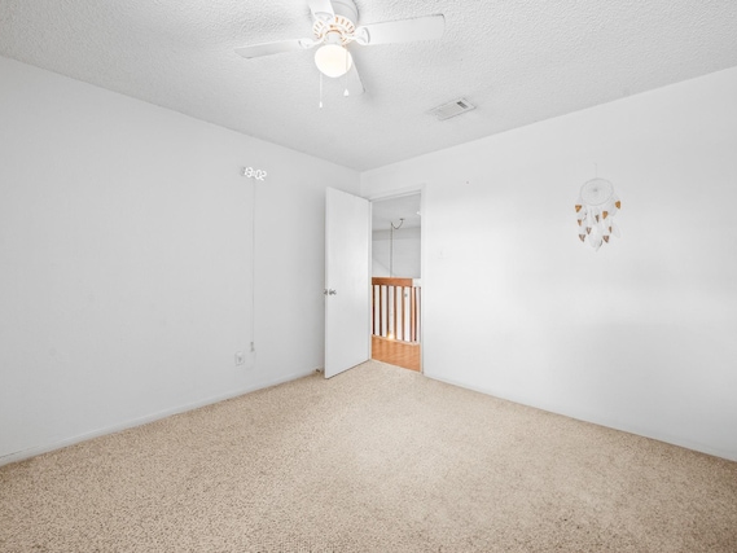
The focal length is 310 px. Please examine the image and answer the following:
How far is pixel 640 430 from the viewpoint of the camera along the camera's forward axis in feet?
7.52

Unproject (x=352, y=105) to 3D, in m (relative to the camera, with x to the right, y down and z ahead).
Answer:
(-0.13, -1.31, 2.40)

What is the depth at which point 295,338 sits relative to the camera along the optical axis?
3.36 m

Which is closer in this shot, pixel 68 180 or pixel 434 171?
pixel 68 180

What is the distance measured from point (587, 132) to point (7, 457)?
14.8ft

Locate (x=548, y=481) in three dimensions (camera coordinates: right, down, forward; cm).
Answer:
(100, 114, 178)

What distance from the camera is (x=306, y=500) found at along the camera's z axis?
158 cm

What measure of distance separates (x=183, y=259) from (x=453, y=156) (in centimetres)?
274

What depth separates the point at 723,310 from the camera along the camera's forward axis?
6.69ft

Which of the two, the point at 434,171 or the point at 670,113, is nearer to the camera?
the point at 670,113

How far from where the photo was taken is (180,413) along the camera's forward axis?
8.21 feet

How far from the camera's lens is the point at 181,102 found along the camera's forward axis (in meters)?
2.34

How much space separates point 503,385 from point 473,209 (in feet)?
5.54

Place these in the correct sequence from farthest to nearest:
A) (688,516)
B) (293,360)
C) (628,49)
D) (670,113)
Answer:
(293,360)
(670,113)
(628,49)
(688,516)

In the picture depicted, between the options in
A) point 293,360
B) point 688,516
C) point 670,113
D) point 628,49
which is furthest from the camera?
point 293,360

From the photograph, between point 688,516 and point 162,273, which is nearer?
point 688,516

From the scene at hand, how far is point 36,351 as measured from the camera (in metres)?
1.91

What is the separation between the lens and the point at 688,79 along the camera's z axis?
6.96 ft

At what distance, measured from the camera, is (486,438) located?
2230mm

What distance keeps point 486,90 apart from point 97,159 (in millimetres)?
2759

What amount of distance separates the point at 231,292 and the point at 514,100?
9.19 ft

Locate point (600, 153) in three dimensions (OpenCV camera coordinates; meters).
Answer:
(1.75, -0.93, 2.44)

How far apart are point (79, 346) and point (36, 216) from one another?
873 mm
